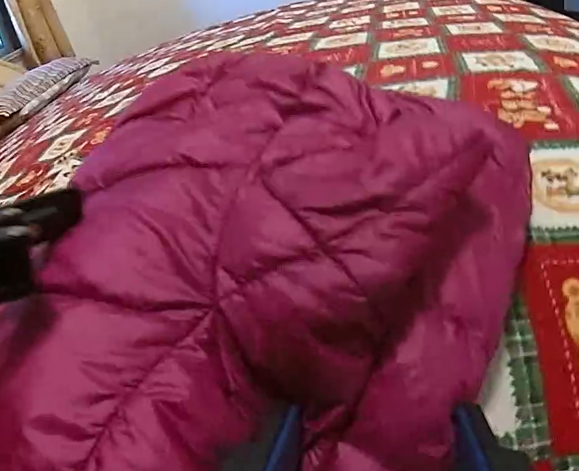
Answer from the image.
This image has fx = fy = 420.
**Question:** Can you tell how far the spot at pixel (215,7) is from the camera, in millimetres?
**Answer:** 1978mm

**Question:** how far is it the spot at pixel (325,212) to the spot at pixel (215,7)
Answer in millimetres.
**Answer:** 2261mm

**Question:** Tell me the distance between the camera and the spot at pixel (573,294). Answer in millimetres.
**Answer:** 138mm

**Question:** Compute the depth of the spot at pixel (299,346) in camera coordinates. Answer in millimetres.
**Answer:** 122mm

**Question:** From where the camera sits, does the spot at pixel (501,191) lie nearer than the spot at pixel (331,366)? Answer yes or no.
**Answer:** no

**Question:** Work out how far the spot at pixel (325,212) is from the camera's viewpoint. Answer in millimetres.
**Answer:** 135mm

